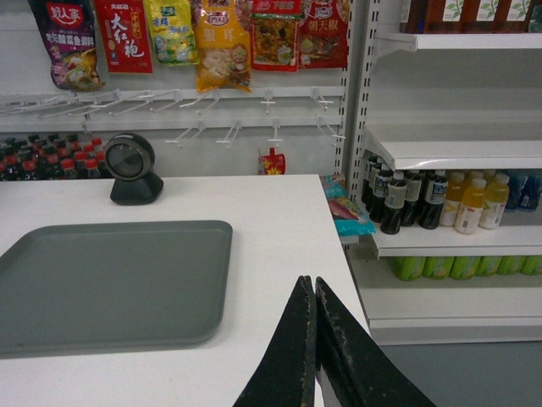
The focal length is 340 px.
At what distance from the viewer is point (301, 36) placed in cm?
101.7

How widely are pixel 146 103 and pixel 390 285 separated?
1.075 m

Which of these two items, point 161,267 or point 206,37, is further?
point 206,37

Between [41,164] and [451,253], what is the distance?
1.297 m

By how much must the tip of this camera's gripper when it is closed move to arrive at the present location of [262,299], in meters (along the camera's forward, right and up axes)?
(0.347, -0.030, -0.097)

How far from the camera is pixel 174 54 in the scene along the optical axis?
1.012 meters

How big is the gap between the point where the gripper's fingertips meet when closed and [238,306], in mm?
357

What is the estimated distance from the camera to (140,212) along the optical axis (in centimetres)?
65.0

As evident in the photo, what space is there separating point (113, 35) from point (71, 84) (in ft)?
0.672

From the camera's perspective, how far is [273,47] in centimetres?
102.2

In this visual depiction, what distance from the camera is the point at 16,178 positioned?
3.258ft

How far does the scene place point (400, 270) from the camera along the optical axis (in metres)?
1.252

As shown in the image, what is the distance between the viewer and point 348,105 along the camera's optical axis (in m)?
1.171

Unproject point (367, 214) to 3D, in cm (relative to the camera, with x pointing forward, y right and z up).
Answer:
(121.6, 32.5, -1.7)

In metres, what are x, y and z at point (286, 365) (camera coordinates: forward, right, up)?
(0.066, 0.002, -0.031)

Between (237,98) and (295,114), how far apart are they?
0.201 m

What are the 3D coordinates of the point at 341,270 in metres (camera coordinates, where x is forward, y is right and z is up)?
(0.503, 0.095, -0.090)

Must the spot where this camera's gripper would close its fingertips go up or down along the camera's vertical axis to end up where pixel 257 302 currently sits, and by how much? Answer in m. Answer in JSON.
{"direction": "down", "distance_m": 0.100}

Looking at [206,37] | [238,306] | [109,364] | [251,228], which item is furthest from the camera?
[206,37]

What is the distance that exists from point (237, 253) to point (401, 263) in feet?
2.879

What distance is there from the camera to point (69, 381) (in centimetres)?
35.2

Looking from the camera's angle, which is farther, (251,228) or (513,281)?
(513,281)

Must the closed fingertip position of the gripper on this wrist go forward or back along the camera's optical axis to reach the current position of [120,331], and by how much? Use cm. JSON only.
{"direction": "forward", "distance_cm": 30.1}

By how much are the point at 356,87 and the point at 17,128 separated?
3.791 feet

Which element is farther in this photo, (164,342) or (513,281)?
(513,281)

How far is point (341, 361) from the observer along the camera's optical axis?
0.231 ft

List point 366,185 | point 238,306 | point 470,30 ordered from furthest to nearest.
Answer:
point 366,185, point 470,30, point 238,306
